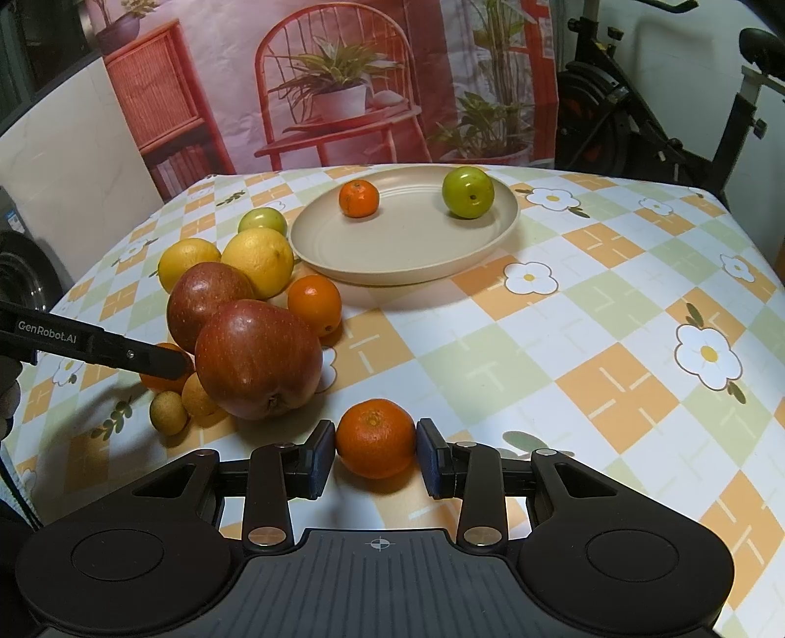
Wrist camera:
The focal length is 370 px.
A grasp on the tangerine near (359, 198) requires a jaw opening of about 3.9 centimetres.
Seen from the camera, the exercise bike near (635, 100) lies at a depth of 70.7 centimetres.
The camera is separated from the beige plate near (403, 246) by 29.4 centimetres.
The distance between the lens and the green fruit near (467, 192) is 28.1 centimetres.
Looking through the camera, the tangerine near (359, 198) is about 32.6 centimetres away.
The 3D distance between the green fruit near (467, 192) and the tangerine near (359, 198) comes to 10.3 centimetres.
